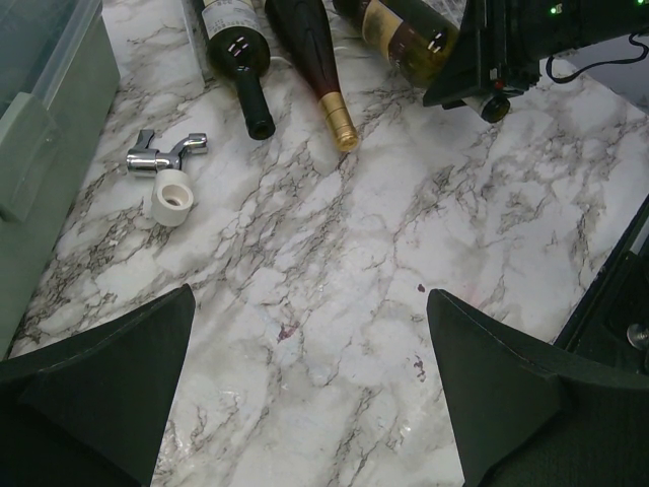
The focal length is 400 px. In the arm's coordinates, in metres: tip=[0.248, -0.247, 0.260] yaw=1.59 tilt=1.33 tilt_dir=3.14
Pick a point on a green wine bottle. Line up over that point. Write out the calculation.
Green wine bottle: pixel (237, 46)
Going straight down, the gripper lands at: (292, 385)
Gap right in the picture ≈ -0.076 m
Gap up in the picture ≈ 0.342 m
Picture right, in the arm's axes = (cos(yaw), sin(yaw)) = (cos(1.59), sin(1.59)) = (-0.019, 1.000)
Picture up, in the arm's axes = (-sin(yaw), cos(yaw)) = (-1.000, -0.019)
Move = gap right · picture right + gap up · picture up = -0.076 · (-0.019, 1.000) + 0.342 · (-1.000, -0.019) = (-0.341, -0.082) m
Target = tip + move = (0.248, -0.247) + (-0.341, -0.082) = (-0.093, -0.329) m
Length of the move = √((-0.341)² + (-0.082)²) = 0.351 m
Lined up to begin with (within 0.02 m)? 0.351 ≥ 0.02, so no
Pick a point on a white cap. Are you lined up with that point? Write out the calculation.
White cap: pixel (172, 198)
Going straight down, the gripper lands at: (292, 385)
Gap right in the picture ≈ -0.124 m
Gap up in the picture ≈ 0.165 m
Picture right, in the arm's axes = (cos(yaw), sin(yaw)) = (cos(1.59), sin(1.59)) = (-0.019, 1.000)
Picture up, in the arm's axes = (-sin(yaw), cos(yaw)) = (-1.000, -0.019)
Move = gap right · picture right + gap up · picture up = -0.124 · (-0.019, 1.000) + 0.165 · (-1.000, -0.019) = (-0.163, -0.127) m
Target = tip + move = (0.248, -0.247) + (-0.163, -0.127) = (0.085, -0.374) m
Length of the move = √((-0.163)² + (-0.127)²) = 0.207 m
Lined up (within 0.02 m)? 0.207 ≥ 0.02, so no
